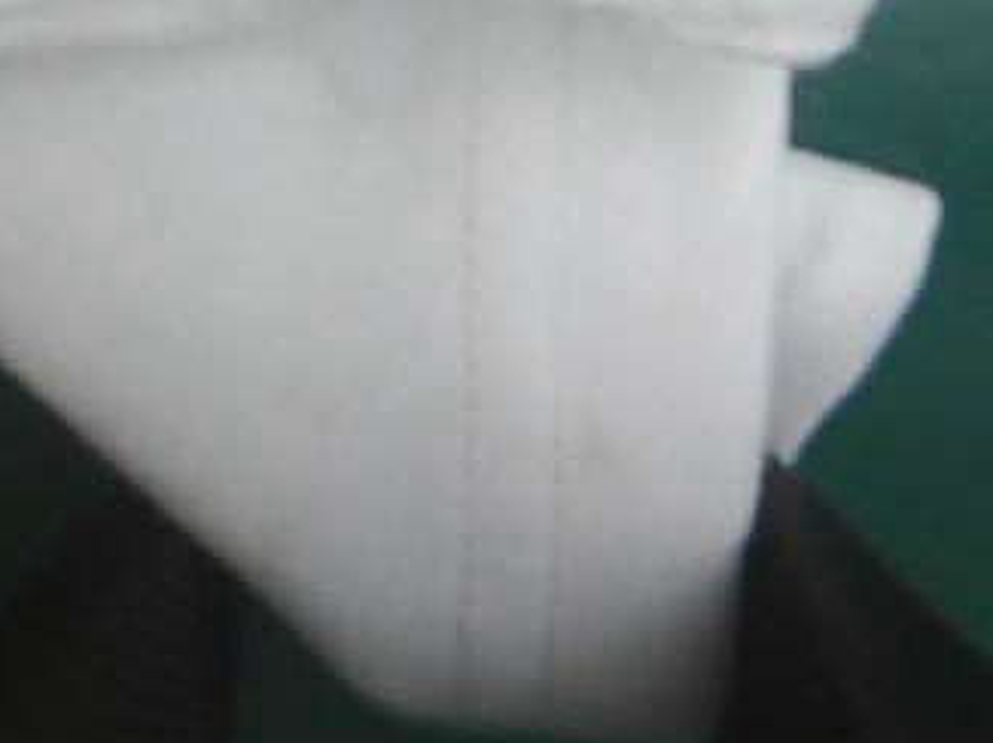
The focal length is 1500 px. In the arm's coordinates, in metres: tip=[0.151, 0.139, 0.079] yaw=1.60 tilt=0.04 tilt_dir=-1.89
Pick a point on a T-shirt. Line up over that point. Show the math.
T-shirt: at (458, 366)
Where the gripper would land: (469, 565)
Gap right in the image ≈ -0.001 m
Gap up in the image ≈ 0.026 m
Image right, in the arm's axes = (cos(yaw), sin(yaw)) = (cos(1.60), sin(1.60)) = (-0.029, 1.000)
Image up, in the arm's axes = (-sin(yaw), cos(yaw)) = (-1.000, -0.029)
Move = gap right × image right + gap up × image up = -0.001 × (-0.029, 1.000) + 0.026 × (-1.000, -0.029) = (-0.026, -0.002) m
New position = tip + move = (0.151, 0.139) + (-0.026, -0.002) = (0.125, 0.137) m
Length of the move = √((-0.026)² + (-0.002)²) = 0.026 m
Lined up before the move (within 0.02 m)? 0.026 ≥ 0.02, so no
